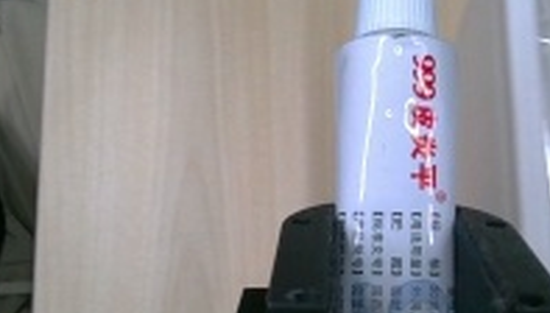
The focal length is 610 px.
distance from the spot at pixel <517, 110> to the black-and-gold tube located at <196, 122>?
This image doesn't seem to have a black-and-gold tube in it.
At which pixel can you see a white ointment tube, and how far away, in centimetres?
<392, 180>, 8.5 centimeters
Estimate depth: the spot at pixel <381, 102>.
Roughly 9.0 centimeters.
